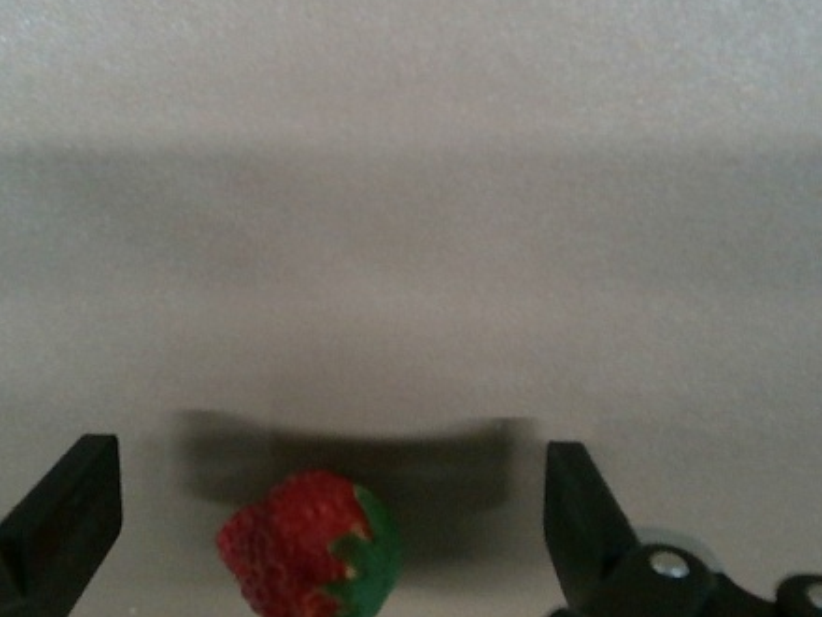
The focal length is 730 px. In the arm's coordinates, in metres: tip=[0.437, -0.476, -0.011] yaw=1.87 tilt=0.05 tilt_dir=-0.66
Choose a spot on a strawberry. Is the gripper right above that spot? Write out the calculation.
Strawberry: at (307, 552)
Going straight down, the gripper lands at: (334, 482)
Error right in the image ≈ -0.003 m
Error up in the image ≈ -0.001 m
Image right, in the arm's axes = (cos(yaw), sin(yaw)) = (cos(1.87), sin(1.87)) = (-0.295, 0.956)
Image up, in the arm's axes = (-sin(yaw), cos(yaw)) = (-0.956, -0.295)
Move = error right × image right + error up × image up = -0.003 × (-0.295, 0.956) + (-0.001) × (-0.956, -0.295) = (0.002, -0.003) m
Target = tip + move = (0.437, -0.476) + (0.002, -0.003) = (0.439, -0.479) m
Distance to move = √(0.002² + (-0.003)²) = 0.004 m
Lined up (within 0.02 m)? 0.004 < 0.02, so yes
